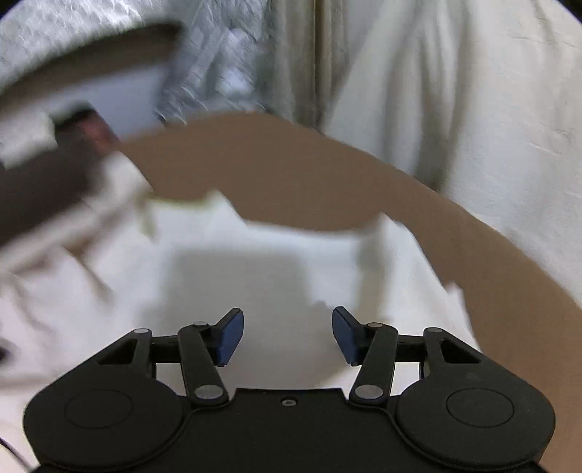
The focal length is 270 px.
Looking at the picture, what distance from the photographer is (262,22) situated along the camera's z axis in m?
0.718

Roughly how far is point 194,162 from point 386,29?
551mm

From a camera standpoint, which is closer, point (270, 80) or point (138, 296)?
point (138, 296)

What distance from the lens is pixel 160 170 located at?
0.372 metres

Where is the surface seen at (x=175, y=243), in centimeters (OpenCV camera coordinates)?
(-10.6, -0.8, 24.4)

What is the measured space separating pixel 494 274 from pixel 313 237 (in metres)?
0.197

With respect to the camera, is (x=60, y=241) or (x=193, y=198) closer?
(x=60, y=241)

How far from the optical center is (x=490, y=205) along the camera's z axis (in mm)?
395

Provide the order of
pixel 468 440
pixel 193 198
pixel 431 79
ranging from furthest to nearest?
pixel 431 79 → pixel 193 198 → pixel 468 440

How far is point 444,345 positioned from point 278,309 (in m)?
0.129

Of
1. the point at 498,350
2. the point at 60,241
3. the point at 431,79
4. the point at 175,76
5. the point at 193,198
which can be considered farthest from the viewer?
the point at 175,76

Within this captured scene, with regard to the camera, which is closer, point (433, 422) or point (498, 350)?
point (433, 422)

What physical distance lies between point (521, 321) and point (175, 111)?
986 mm

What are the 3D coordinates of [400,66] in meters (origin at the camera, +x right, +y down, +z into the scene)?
(0.244, -0.408, 0.466)

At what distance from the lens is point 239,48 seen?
2.489 ft

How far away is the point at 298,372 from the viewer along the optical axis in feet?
0.530

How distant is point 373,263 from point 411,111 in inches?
17.45

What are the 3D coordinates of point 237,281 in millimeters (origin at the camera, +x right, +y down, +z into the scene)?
(-40, 23, 211)

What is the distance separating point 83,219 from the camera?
0.791ft

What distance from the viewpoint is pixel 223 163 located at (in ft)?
1.242

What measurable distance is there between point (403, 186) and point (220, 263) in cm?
24.8

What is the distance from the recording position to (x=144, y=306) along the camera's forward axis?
195 millimetres

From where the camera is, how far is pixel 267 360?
0.168 metres
